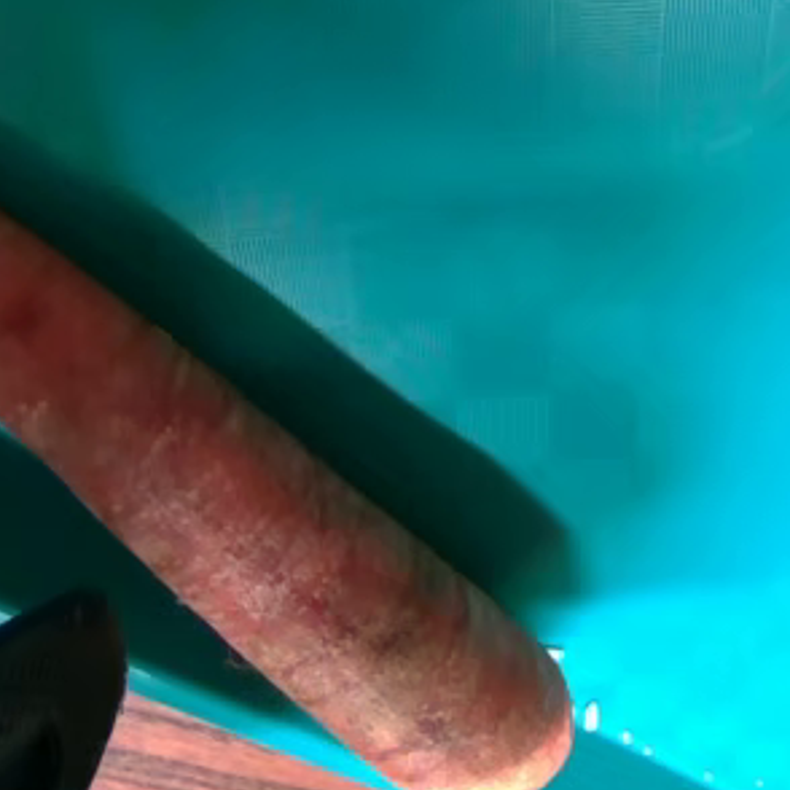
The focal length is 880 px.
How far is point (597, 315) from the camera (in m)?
0.115
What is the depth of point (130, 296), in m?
0.102
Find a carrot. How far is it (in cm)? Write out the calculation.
Position in the image: (337, 603)
Opposite edges: (67, 484), (179, 349)
Size in pixels = √((179 − 67)² + (484 − 349)²) = 175 px
Real size ≈ 1.8 cm
Depth = focal length × real size / size in pixels = 880 × 1.8 / 175 = 9.1 cm
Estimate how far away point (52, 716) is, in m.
0.081
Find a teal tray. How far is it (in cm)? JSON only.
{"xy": [729, 189], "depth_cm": 10.9}
